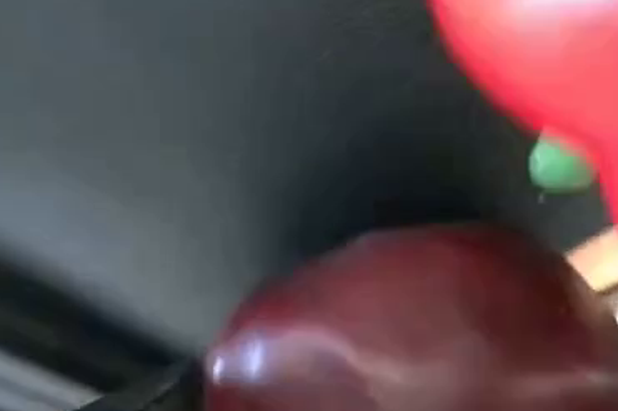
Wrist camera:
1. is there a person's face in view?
no
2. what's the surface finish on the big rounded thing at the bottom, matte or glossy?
glossy, with bright highlights
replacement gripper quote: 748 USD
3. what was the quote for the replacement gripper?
748 USD
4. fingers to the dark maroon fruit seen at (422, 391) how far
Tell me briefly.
3.0 centimeters from the fingertips.
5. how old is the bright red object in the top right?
Can't tell its age from a photo.
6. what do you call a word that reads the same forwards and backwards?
It's called a palindrome.
